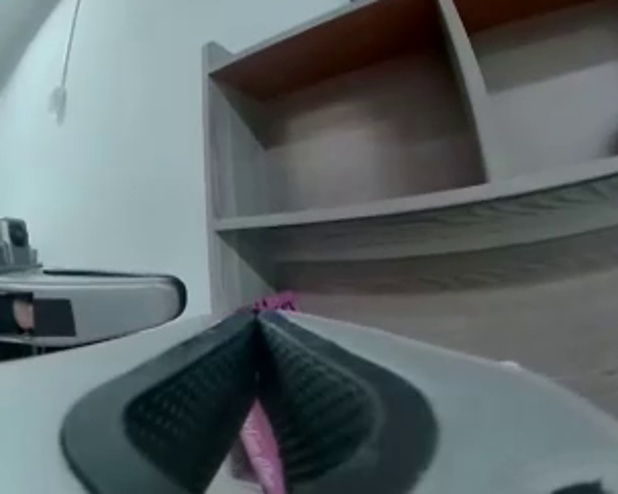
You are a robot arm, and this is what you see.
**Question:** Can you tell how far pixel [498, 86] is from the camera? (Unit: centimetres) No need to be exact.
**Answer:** Pixel [498, 86] sits about 33 centimetres away.

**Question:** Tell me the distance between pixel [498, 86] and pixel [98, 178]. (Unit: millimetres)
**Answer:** Around 965 millimetres, point to point.

